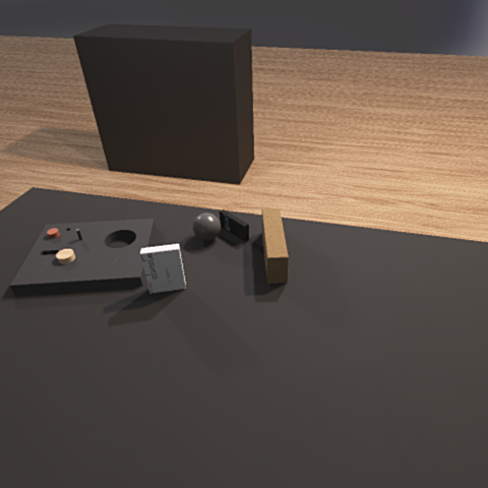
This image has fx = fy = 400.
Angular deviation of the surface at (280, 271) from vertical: 0°
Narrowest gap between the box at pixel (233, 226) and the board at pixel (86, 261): 10 centimeters
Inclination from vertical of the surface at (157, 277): 0°
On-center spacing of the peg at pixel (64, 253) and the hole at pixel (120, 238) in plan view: 7 centimeters
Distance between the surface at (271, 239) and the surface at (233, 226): 9 centimeters
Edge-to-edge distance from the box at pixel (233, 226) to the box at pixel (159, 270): 11 centimeters
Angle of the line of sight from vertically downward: 53°
